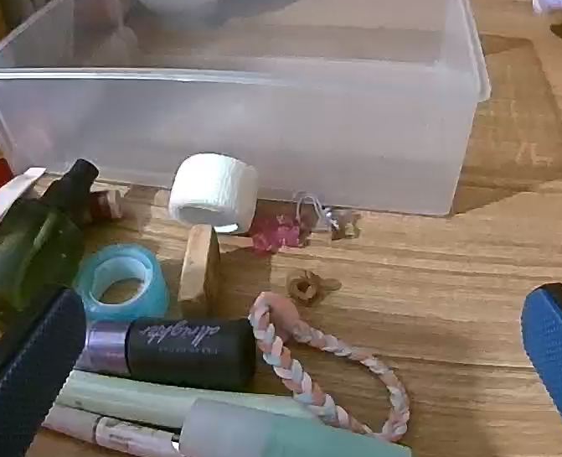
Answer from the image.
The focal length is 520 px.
Quick one: depth of the point at [460, 356]? Roughly is fine.
Answer: 0.19 m
Which lies at the greater depth: the green bottle or the point at [281, 256]?
Answer: the point at [281, 256]
Where in the image do you see a white tape roll, and how far from the camera (in meters)?
Answer: [216, 191], 0.22 m
From the camera, how far is the purple-black tube @ [177, 347]? Roughly is fine.
Answer: 0.18 m
How far back from the lens is the point at [523, 188]? Roughly is fine.
Answer: 0.25 m
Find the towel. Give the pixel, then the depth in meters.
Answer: I can't tell, because I don't see any towel.
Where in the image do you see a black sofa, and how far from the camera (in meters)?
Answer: This photo doesn't show any black sofa.
